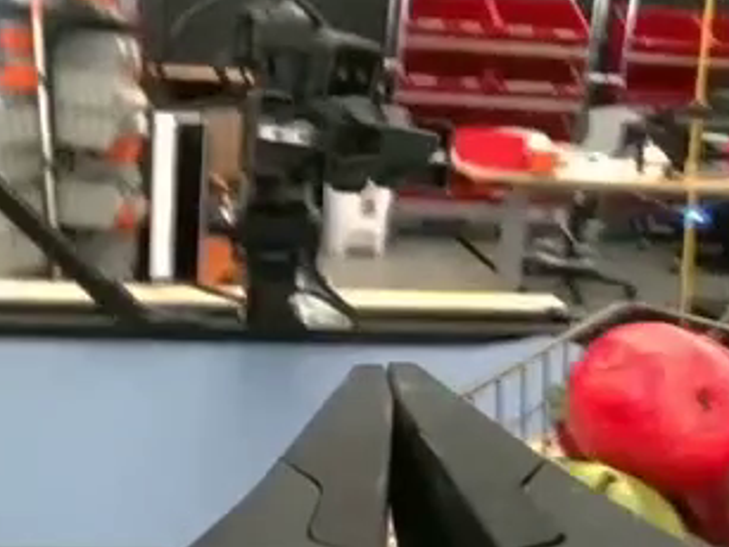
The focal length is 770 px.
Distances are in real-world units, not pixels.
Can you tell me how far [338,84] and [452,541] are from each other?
1.660ft

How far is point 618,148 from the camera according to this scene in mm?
2913

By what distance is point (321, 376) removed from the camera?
670 mm

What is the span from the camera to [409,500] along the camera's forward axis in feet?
0.29

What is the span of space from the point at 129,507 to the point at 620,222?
4.23m

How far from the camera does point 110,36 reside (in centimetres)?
249.0

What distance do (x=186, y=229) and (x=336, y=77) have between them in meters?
1.97

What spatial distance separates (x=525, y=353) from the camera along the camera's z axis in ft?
2.50

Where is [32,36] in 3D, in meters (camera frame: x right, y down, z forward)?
(-1.059, -0.752, 2.356)

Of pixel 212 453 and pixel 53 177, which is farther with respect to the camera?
pixel 53 177

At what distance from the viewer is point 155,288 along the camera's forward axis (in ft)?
2.50

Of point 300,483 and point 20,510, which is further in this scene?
point 20,510

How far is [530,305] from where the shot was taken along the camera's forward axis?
868 mm

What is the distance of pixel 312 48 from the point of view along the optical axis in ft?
1.85

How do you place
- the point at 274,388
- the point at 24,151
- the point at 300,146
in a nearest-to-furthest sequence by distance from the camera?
the point at 300,146, the point at 274,388, the point at 24,151

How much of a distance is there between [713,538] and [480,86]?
3.92 metres

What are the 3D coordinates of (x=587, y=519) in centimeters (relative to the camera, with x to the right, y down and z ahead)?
(1.8, 2.0, 6.4)

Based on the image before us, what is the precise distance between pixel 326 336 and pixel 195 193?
175.6 cm

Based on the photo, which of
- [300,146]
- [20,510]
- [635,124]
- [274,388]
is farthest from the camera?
[635,124]

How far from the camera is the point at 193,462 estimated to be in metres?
0.51

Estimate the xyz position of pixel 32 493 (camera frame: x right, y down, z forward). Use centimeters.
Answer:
(-20.1, 13.3, 45.3)

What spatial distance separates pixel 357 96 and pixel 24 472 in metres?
0.34

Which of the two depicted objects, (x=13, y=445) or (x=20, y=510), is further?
(x=13, y=445)
